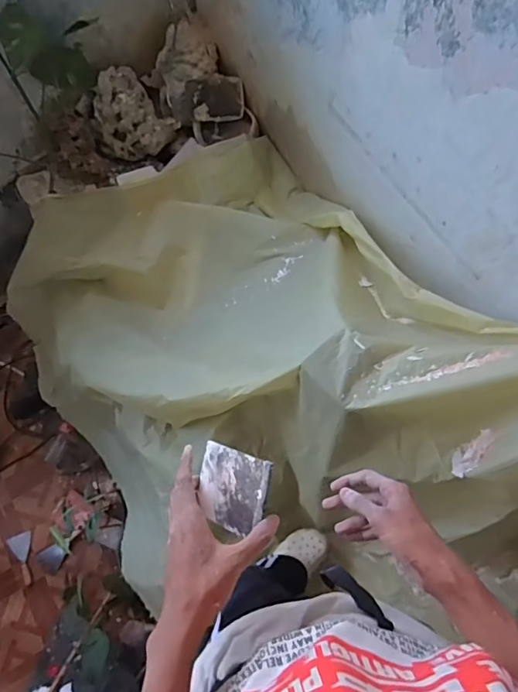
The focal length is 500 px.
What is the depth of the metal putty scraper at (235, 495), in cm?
52.2
